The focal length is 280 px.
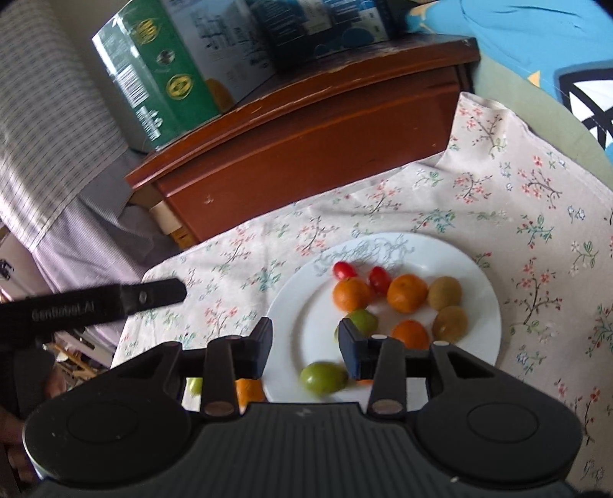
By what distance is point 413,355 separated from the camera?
0.085m

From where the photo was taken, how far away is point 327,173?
0.364 meters

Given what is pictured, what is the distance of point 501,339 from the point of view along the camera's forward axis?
17.3 cm

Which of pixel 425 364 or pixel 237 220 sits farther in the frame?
pixel 237 220

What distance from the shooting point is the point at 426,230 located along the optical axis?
0.903 ft

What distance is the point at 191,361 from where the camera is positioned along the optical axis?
0.083 m

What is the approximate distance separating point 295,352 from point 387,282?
0.100 m

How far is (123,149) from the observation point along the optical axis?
0.579m

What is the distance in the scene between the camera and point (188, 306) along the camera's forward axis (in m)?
0.360

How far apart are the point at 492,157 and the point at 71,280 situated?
0.831m

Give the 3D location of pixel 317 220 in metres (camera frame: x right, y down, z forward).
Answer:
(0.018, -0.045, 0.350)

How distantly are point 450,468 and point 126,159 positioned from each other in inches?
30.03

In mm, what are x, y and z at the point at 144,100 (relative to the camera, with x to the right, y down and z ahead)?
(-195, -195, 274)

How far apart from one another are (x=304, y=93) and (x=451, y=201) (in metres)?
0.206

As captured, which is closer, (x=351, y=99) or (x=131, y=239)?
(x=351, y=99)

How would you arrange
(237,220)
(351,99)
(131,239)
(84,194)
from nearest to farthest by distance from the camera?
(351,99) → (237,220) → (84,194) → (131,239)

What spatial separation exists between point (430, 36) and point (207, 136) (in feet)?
1.118

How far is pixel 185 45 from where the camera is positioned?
0.231 metres

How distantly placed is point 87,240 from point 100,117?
0.298m

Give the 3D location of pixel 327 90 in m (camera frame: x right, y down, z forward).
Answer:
(0.027, -0.181, 0.271)

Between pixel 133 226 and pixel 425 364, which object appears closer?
pixel 425 364

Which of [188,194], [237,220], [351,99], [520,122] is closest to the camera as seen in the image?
[520,122]

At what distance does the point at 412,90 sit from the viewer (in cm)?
27.7
